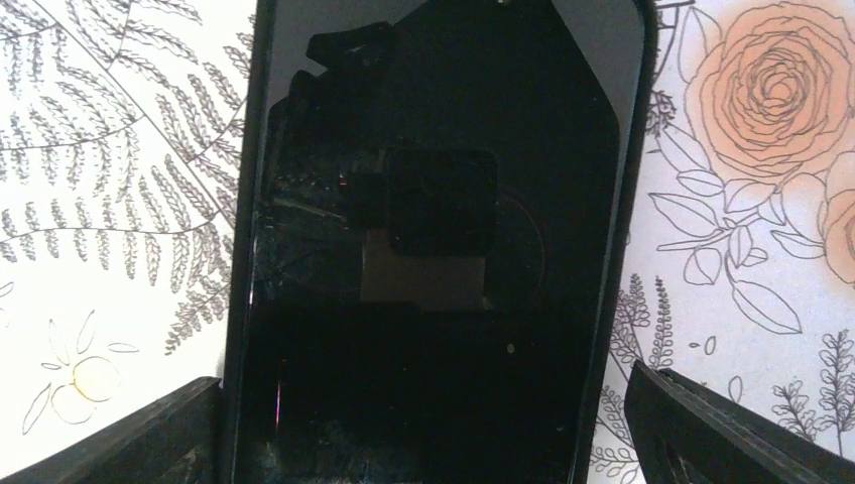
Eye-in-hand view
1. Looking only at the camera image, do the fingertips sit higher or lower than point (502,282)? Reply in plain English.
The fingertips are lower in the camera image.
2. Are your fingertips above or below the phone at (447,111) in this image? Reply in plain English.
The fingertips appear below the phone at (447,111) in the image.
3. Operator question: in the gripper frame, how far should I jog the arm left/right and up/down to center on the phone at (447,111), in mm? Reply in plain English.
The sideways and vertical offset from the gripper's axis to the phone at (447,111) is 1 mm right and 59 mm up.
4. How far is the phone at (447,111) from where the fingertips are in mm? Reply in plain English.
The phone is located 61 mm from the end effector's fingertips.
